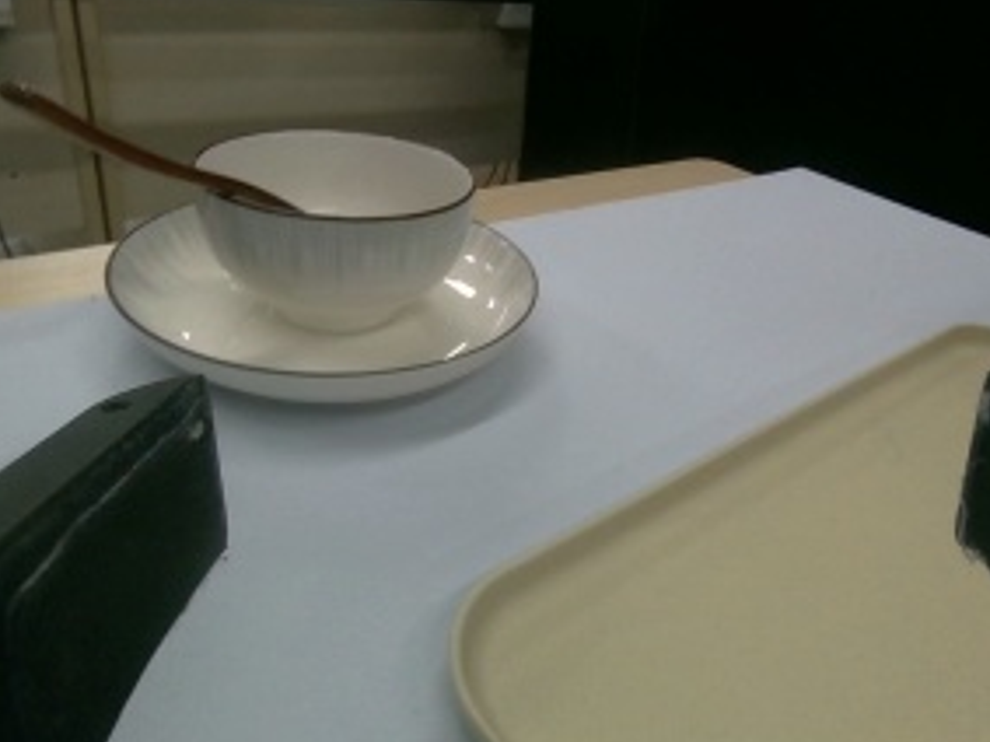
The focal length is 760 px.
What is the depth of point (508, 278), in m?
0.357
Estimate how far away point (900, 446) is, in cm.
31.8
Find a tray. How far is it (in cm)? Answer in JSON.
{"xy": [764, 624], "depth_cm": 22.5}
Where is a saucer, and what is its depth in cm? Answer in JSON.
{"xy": [201, 323], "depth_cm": 31.6}
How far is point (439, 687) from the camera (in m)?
0.196
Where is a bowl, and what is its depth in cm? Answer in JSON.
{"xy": [341, 260], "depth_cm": 27.7}
